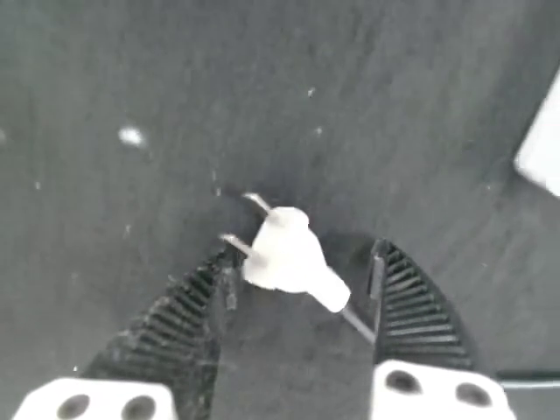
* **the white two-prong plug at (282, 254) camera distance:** 11.5 cm.
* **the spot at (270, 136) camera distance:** 11.0 cm.
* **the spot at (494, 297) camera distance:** 14.5 cm.
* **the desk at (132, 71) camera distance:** 10.0 cm.
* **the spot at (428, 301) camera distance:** 10.0 cm.
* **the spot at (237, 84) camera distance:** 10.2 cm.
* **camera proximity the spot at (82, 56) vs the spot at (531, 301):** The spot at (82, 56).
